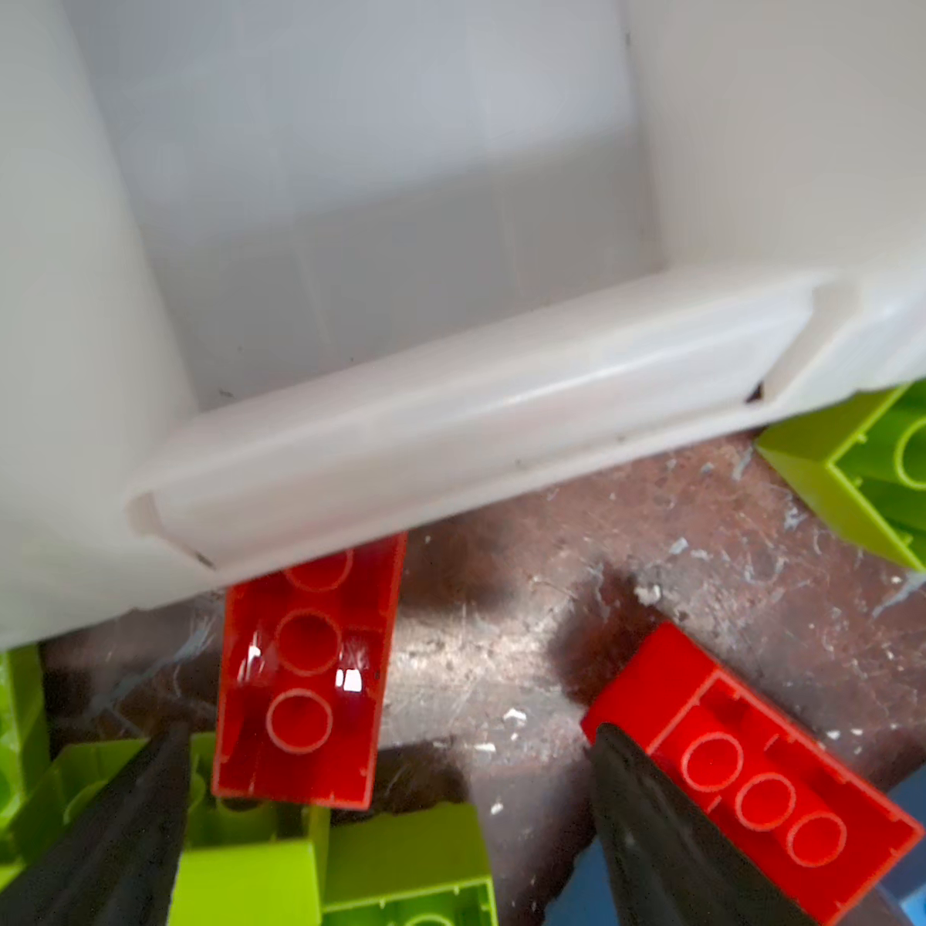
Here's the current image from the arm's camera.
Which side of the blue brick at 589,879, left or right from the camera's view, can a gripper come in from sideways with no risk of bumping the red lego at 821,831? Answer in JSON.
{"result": "left"}
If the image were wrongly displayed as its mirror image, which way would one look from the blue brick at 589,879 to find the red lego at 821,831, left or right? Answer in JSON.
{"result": "left"}
